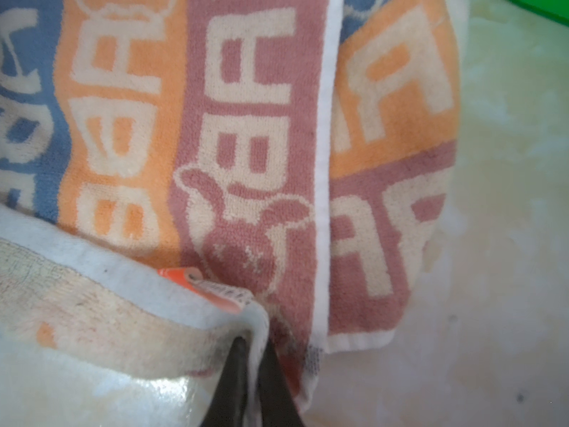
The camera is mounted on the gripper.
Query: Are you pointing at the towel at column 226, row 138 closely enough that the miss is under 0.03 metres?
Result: No
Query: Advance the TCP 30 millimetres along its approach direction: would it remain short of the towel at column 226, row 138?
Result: Yes
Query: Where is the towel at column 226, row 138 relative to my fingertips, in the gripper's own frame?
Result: 0.009 metres to the left / 0.067 metres up / 0.050 metres forward
